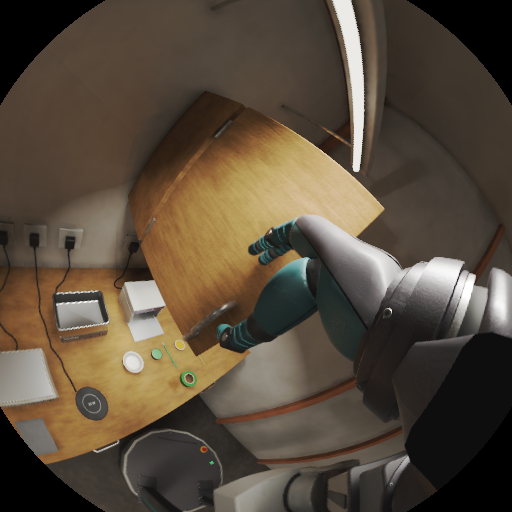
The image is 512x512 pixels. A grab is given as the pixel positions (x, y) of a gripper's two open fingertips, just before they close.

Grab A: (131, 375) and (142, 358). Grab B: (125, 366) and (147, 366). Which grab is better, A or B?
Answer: A

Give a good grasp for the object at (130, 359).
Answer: [[122, 353], [142, 372]]

